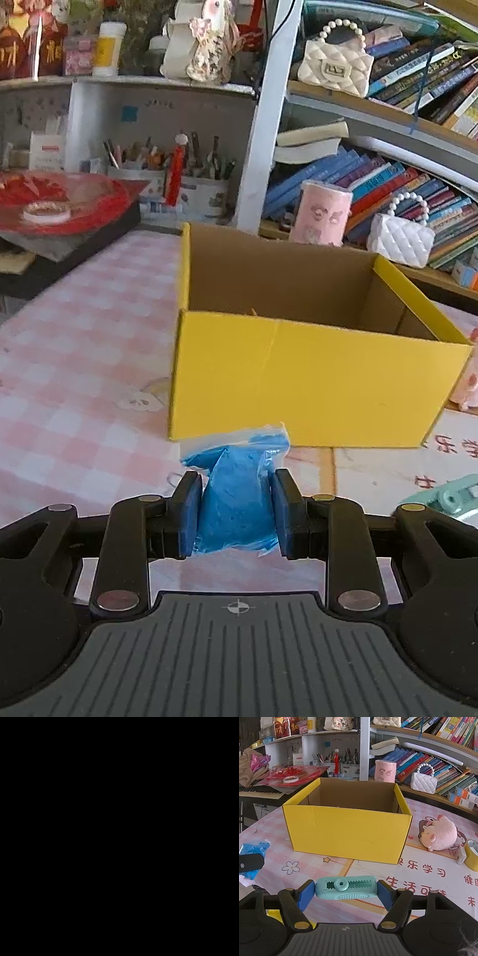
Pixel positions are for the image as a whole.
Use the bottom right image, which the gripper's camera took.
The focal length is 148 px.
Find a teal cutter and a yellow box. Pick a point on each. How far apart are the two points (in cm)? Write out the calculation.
Teal cutter: at (346, 889), depth: about 12.7 cm
Yellow box: at (348, 833), depth: about 27.3 cm
Gap in the image plane: about 6.4 cm
Depth gap = 27.3 - 12.7 = 14.6 cm
Total distance = sqrt(gap in the image plane^2 + depth gap^2) = sqrt(6.4^2 + 14.6^2) = 15.9 cm
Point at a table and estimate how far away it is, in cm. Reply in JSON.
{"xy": [419, 874], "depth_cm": 28.1}
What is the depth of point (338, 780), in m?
0.41
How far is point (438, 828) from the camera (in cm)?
31.2
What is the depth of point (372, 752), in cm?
59.6
